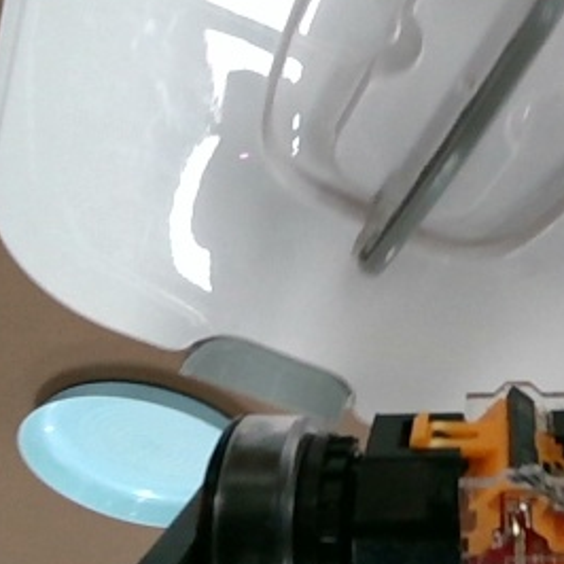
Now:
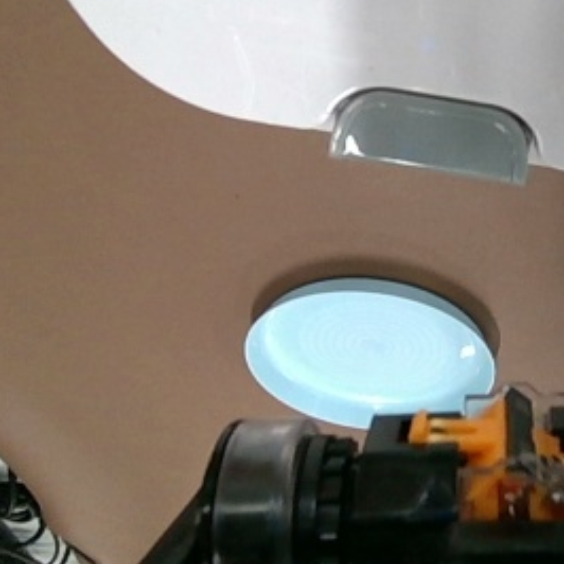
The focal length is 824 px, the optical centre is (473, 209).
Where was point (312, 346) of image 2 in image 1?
[90, 437]
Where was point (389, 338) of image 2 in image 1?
[169, 444]
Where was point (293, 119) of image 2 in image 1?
[159, 340]
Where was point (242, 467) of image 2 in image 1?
on the gripper
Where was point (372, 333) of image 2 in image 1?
[154, 438]
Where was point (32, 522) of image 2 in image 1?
out of view
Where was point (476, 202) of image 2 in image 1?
hidden
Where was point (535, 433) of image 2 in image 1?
on the gripper
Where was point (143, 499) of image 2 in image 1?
out of view
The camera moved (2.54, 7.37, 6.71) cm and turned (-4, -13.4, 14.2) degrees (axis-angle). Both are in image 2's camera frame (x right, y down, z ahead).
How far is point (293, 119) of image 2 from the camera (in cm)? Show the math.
In image 1: (159, 340)
Lens distortion: small
Corrected for the turn = (159, 340) rotated by (4, 13.4, -14.2) degrees = (397, 322)
Disparity in y = 322 - 119 = 203 px
Pixels from centre = 322 - 209 = 113 px
Depth = (focal length · move down - pixels from centre · move ahead) / disparity = (824 · 7.37 - 113 · 6.71) / 203 = (6072.88 - 758.23) / 203 = 5314.65 / 203 = 26.2 cm
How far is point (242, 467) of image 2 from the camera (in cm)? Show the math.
In image 1: it moves with the camera, so can't triangulate
Estimated depth ≈ 13.3 cm
